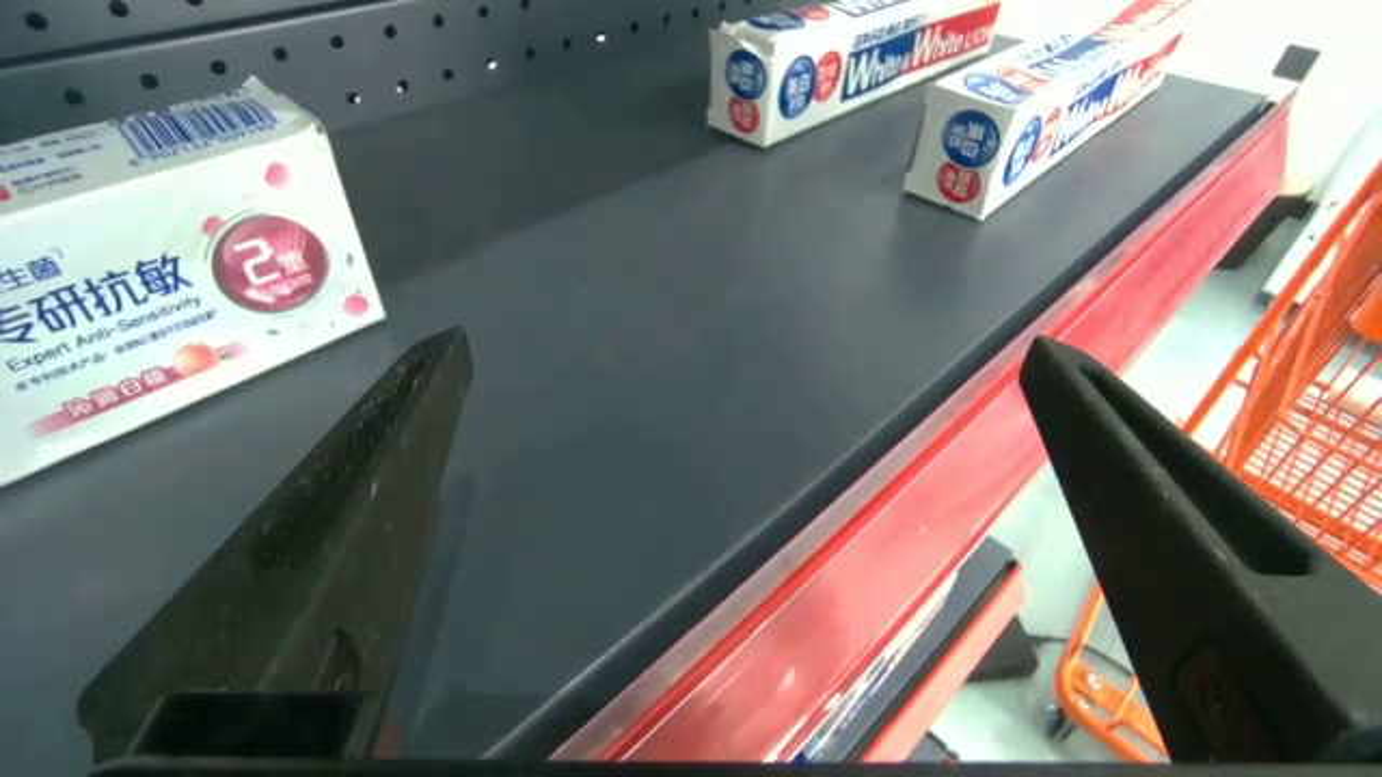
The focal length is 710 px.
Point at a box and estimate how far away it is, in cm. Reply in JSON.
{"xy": [184, 268], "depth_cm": 18.8}
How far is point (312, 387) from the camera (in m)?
0.212
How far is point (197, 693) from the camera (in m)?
0.063
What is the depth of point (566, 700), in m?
0.145
